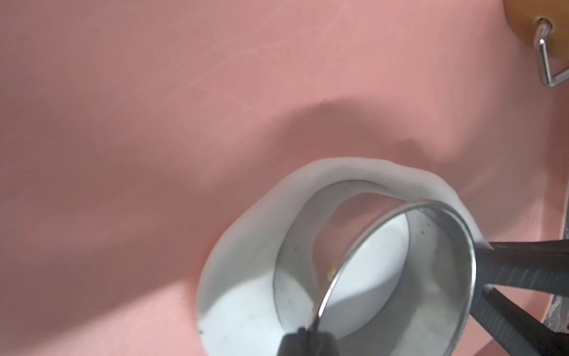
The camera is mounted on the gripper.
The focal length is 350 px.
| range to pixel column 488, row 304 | 14.0 centimeters. |
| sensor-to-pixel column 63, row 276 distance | 9.6 centimeters. |
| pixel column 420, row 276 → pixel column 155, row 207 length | 10.2 centimeters. |
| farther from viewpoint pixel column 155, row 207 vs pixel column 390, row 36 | Pixel column 390, row 36. |
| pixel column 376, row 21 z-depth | 11.9 centimeters. |
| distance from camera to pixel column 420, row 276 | 14.1 centimeters. |
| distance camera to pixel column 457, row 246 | 12.5 centimeters. |
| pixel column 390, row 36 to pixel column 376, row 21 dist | 0.9 centimeters. |
